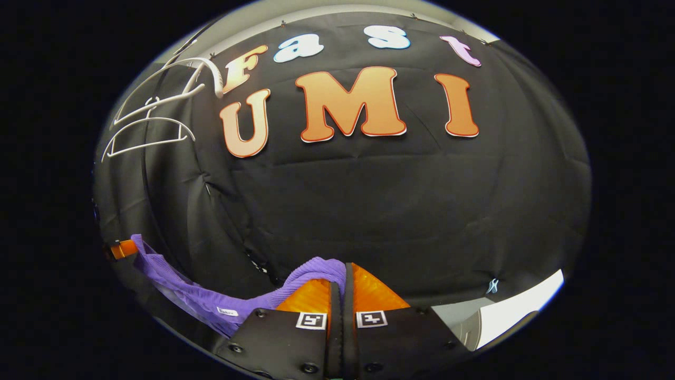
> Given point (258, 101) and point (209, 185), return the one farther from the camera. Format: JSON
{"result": "point (209, 185)"}
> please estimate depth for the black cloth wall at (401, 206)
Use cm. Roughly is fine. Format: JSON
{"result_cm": 59}
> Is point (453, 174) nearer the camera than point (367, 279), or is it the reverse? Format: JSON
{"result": "point (367, 279)"}
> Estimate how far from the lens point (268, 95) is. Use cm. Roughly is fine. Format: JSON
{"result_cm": 52}
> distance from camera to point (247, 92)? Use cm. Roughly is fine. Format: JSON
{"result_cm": 53}
